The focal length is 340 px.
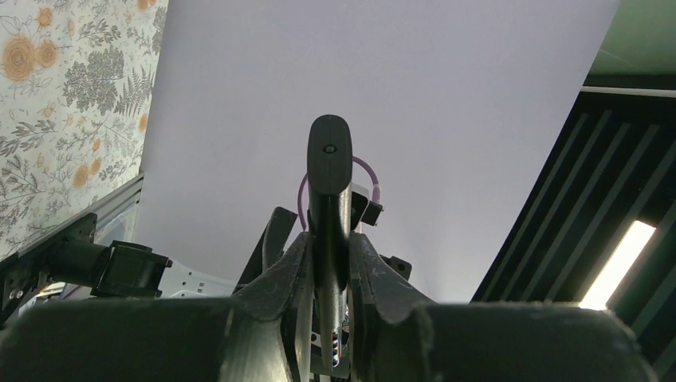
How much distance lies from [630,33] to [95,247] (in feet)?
6.950

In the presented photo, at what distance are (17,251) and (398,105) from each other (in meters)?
0.709

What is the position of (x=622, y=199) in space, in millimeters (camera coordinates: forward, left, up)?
(1872, -1565, -26)

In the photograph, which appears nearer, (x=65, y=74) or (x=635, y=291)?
(x=65, y=74)

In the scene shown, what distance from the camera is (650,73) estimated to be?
1801 millimetres

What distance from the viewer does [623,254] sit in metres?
1.803

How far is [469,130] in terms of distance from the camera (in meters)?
0.829

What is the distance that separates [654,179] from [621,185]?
146mm

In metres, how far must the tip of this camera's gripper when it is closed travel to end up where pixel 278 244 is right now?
0.141

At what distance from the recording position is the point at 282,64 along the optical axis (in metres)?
0.741

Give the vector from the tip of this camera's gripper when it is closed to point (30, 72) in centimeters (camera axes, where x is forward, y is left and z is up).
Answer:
(21.4, 32.9, 14.9)

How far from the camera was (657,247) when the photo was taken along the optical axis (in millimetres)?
1671

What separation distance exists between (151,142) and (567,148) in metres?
2.429

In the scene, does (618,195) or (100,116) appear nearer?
(100,116)

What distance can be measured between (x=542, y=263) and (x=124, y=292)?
2.345 meters

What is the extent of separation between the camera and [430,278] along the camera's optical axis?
38.01 inches

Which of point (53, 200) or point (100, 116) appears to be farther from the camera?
point (100, 116)

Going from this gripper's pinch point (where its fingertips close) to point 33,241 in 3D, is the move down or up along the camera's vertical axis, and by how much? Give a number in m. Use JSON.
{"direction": "down", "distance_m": 0.043}

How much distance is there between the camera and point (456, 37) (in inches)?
29.76

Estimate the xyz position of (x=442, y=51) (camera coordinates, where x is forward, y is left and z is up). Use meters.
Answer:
(0.764, -0.229, 0.322)

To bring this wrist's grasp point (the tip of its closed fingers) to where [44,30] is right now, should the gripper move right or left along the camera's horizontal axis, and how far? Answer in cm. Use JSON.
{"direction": "left", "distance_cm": 31.6}

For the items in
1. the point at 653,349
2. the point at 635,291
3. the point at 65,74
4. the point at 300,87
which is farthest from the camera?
the point at 635,291

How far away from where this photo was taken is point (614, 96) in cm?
205.7

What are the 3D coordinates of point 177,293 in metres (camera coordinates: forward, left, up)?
(0.519, 0.247, -0.150)

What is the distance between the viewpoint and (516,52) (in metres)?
0.777

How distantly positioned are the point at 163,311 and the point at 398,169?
0.833 m

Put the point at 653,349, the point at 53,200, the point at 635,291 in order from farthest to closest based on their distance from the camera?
the point at 635,291
the point at 653,349
the point at 53,200
